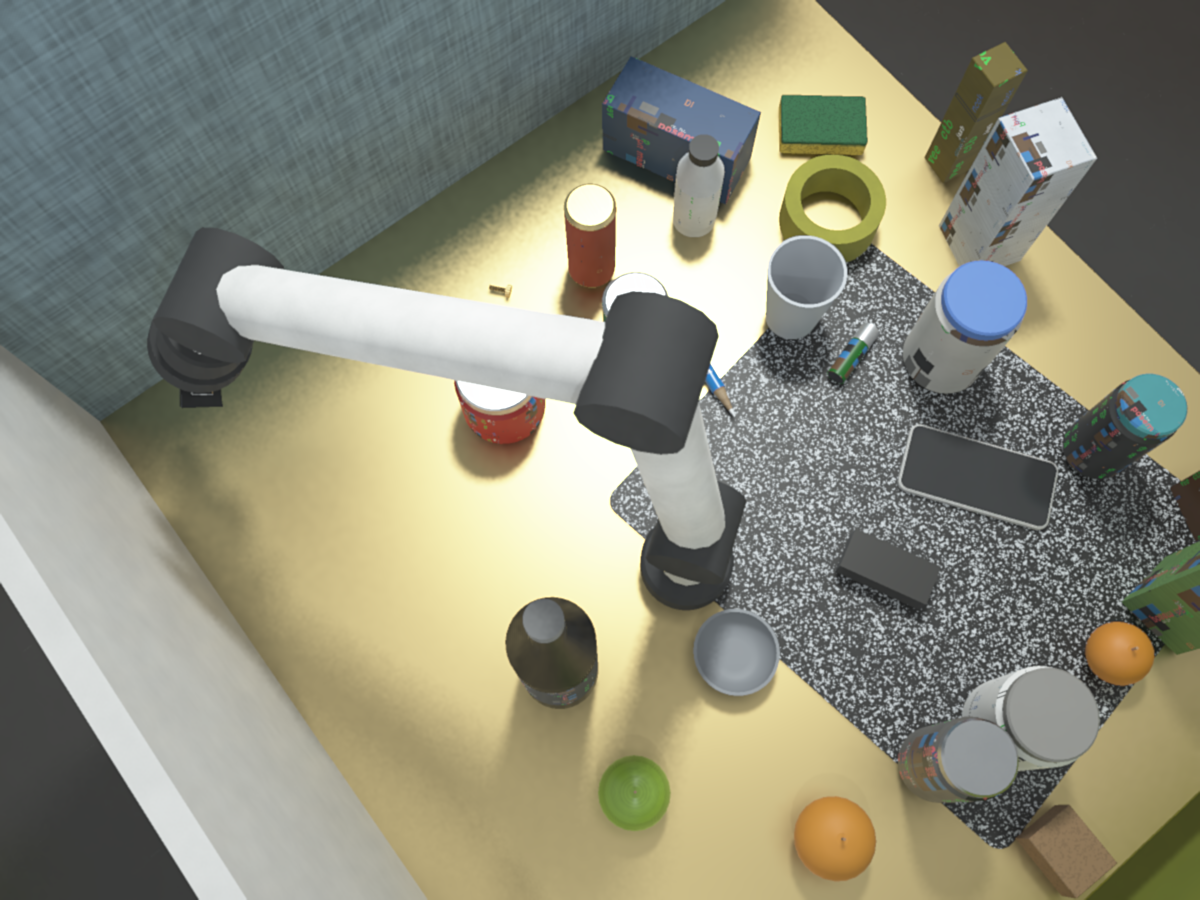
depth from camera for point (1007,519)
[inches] 44.7 in
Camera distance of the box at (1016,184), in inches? 41.9 in
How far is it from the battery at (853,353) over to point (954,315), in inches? 5.8 in
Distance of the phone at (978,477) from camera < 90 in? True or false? True
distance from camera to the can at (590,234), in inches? 43.8 in
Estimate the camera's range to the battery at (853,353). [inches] 46.4 in
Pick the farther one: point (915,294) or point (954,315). Point (915,294)
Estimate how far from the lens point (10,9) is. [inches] 29.2 in
